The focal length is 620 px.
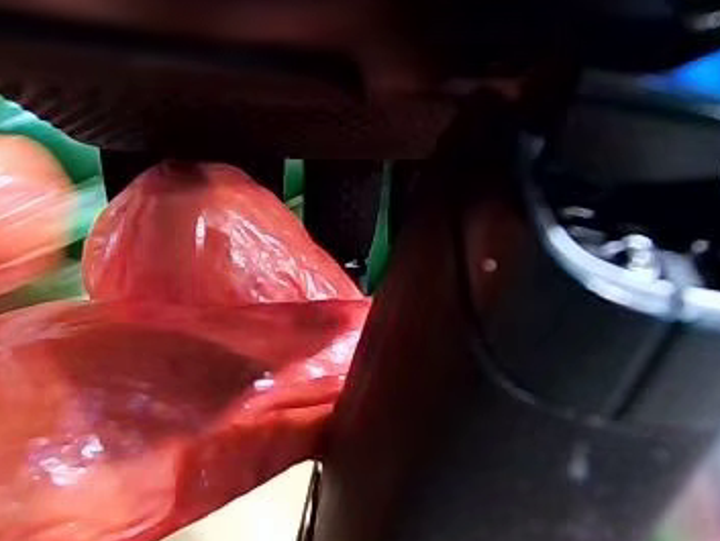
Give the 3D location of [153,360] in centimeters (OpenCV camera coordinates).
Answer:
(-2.4, 1.1, 7.0)

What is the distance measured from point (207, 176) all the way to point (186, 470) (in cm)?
4.6

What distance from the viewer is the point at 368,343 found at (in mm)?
65

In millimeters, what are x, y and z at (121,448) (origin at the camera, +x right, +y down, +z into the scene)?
(-26, 20, 65)

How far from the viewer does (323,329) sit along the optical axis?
8.3cm

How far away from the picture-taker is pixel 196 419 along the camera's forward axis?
0.226 ft

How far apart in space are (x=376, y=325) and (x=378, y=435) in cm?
1.1

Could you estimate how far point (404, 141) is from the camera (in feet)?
0.246

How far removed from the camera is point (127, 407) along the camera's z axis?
66 mm

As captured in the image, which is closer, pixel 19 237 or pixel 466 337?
pixel 466 337

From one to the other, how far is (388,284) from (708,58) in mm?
31

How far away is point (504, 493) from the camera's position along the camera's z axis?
6.0 centimetres

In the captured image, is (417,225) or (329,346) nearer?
(417,225)

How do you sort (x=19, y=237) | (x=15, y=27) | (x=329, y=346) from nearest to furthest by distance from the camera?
(x=15, y=27) < (x=329, y=346) < (x=19, y=237)

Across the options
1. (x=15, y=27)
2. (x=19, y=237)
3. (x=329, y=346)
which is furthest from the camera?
(x=19, y=237)

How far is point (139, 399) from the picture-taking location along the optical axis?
67mm

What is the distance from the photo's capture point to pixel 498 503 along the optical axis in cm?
6.1

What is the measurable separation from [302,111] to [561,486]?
1.79 inches

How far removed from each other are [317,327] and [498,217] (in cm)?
3.8

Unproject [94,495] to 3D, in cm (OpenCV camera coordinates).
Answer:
(-2.9, 2.4, 6.4)

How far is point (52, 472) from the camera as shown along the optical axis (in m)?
0.063
